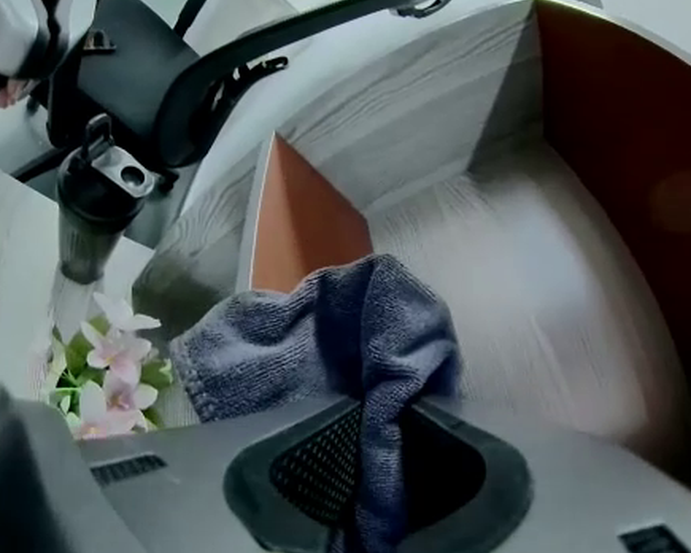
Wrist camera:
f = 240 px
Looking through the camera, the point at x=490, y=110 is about 15.0 centimetres away.
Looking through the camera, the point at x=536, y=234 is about 15.1 centimetres away.
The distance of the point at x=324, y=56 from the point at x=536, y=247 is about 86.3 centimetres.
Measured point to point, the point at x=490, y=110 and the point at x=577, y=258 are 13.7 centimetres apart.
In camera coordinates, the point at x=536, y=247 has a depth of 14.9 centimetres.
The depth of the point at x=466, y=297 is 17.1 centimetres.
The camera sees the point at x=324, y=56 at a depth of 62.1 centimetres.
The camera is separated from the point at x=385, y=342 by 10.0 centimetres.
